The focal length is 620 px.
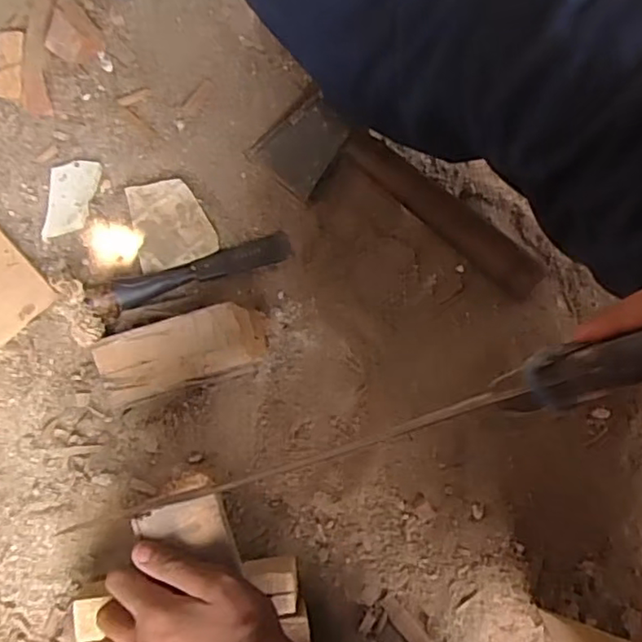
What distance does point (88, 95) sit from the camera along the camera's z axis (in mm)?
589

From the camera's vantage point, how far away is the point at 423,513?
0.482 metres

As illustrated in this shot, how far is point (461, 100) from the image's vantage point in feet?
1.243

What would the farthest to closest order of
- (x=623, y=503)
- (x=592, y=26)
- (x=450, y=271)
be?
(x=450, y=271), (x=623, y=503), (x=592, y=26)

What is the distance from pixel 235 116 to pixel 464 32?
28.0 cm

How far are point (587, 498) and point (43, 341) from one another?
46.5 centimetres

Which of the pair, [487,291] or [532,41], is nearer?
[532,41]

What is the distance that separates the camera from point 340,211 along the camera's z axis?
22.22 inches

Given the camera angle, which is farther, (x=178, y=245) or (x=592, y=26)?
(x=178, y=245)

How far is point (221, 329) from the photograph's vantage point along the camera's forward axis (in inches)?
19.98

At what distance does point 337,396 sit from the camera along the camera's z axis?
1.713ft

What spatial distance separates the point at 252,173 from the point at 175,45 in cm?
16.5

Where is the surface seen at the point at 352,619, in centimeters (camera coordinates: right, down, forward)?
(2.3, 22.3, 46.3)

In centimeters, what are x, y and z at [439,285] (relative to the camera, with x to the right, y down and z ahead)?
(10.4, -3.1, 54.1)

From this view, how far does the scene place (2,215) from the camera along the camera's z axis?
55.4 centimetres

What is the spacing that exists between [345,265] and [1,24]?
15.69 inches

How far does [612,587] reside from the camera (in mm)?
465

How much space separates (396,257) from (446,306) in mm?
64

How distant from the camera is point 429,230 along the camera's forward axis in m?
0.555

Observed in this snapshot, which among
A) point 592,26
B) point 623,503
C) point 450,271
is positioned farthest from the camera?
point 450,271

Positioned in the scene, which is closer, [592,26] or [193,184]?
[592,26]

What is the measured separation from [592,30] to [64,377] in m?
0.458

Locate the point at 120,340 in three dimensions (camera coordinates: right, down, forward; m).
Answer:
(-0.160, 0.016, 0.494)
